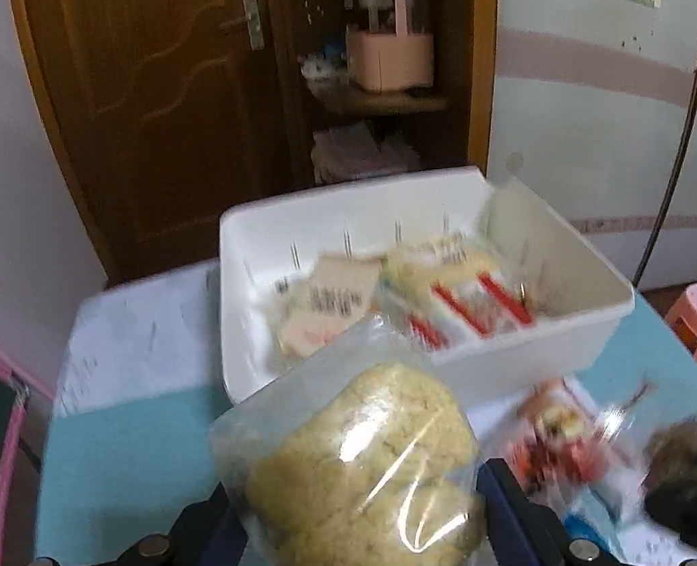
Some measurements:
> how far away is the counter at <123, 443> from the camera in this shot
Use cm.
30.3cm.
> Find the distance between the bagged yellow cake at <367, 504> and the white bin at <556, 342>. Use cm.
24.2cm.
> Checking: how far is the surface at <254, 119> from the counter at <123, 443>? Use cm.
127.5cm.
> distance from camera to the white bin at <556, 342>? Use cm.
26.8cm.
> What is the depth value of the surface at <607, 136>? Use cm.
91.6cm.
